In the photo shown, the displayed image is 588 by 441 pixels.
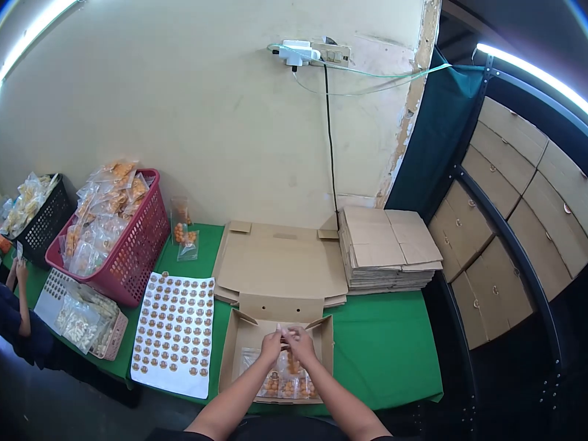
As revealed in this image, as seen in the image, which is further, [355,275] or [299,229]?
[299,229]

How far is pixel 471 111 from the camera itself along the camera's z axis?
1.760 ft

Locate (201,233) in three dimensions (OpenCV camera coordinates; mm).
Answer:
(-427, 62, 980)

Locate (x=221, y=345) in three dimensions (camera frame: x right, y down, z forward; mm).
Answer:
(-246, 430, 657)

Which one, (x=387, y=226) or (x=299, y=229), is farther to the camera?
(x=299, y=229)

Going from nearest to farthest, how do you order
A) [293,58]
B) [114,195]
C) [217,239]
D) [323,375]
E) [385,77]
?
[323,375] → [293,58] → [385,77] → [114,195] → [217,239]

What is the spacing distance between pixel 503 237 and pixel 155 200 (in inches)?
50.30

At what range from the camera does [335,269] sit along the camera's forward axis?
874 millimetres

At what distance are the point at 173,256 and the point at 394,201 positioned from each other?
100.6 centimetres

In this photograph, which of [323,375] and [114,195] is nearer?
[323,375]

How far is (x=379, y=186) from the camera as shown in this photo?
873 mm

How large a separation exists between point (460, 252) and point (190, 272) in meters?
1.08

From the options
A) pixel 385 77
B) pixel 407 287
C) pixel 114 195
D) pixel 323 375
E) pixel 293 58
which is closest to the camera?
pixel 323 375

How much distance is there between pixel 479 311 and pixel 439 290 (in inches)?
8.71

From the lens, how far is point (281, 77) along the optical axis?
0.61 m

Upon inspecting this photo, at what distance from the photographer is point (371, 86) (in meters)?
0.59

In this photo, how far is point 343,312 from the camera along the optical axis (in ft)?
2.52

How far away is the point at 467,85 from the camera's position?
486mm

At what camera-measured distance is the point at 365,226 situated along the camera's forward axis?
2.888 ft

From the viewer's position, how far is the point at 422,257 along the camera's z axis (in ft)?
2.54

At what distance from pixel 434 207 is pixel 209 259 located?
100.9 cm

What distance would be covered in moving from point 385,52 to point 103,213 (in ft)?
3.76

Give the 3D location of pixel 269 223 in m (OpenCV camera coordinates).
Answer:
(-0.113, 0.015, 1.022)
